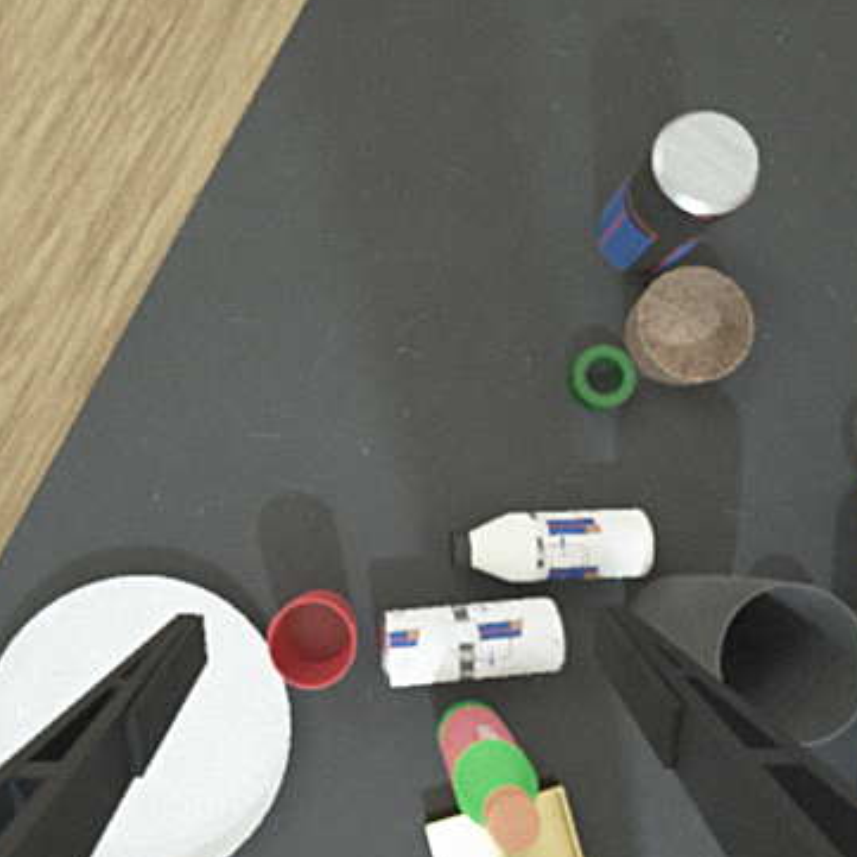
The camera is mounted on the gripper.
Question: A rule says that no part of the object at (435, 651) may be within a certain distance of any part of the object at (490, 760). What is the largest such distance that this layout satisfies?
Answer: 25 millimeters

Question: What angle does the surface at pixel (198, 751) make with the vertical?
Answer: 90 degrees

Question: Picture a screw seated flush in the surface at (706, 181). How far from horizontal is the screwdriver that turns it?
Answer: 90 degrees

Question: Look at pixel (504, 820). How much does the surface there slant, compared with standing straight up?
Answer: 89 degrees

